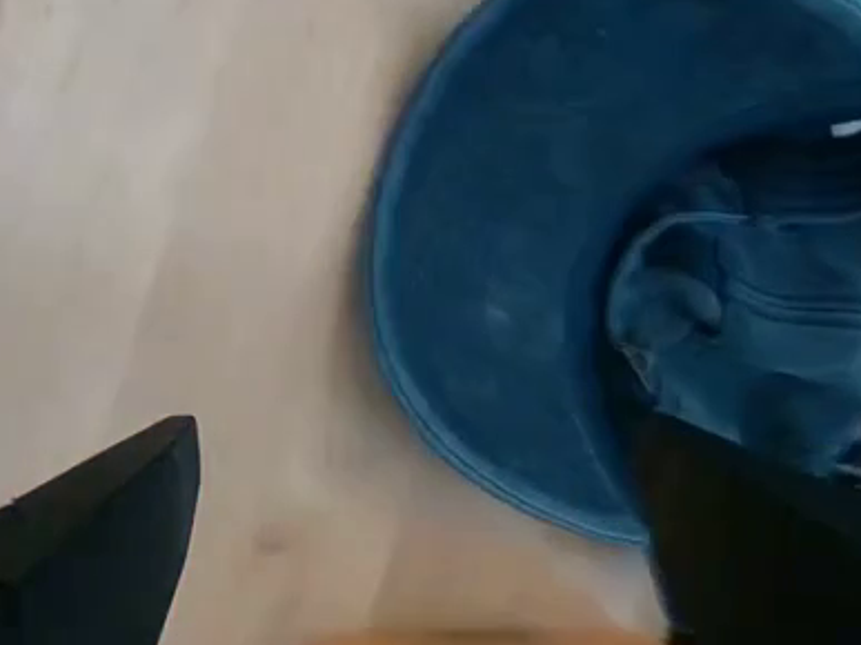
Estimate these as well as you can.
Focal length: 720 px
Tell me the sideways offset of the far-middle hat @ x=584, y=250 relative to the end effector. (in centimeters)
6.6 centimeters to the right, approximately.
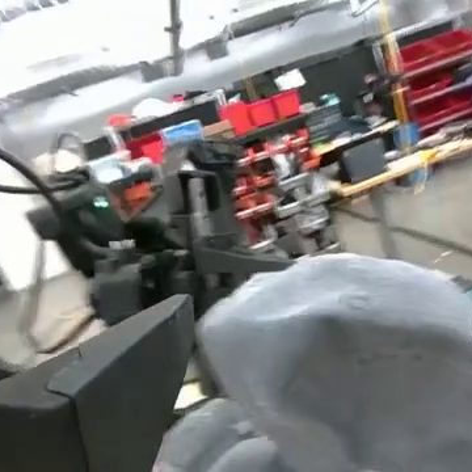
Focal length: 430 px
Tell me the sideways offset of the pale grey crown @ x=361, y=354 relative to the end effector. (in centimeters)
1.8 centimeters to the right, approximately.
